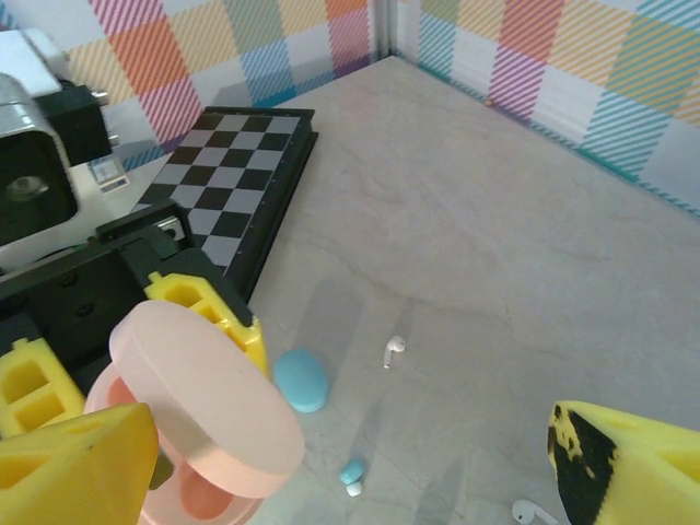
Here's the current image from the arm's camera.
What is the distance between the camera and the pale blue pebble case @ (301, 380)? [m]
0.389 m

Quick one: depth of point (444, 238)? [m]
0.510 m

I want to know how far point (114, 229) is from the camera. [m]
0.167 m

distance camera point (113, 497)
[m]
0.078 m

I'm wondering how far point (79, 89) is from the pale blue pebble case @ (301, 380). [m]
0.308 m

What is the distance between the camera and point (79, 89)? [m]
0.127 m

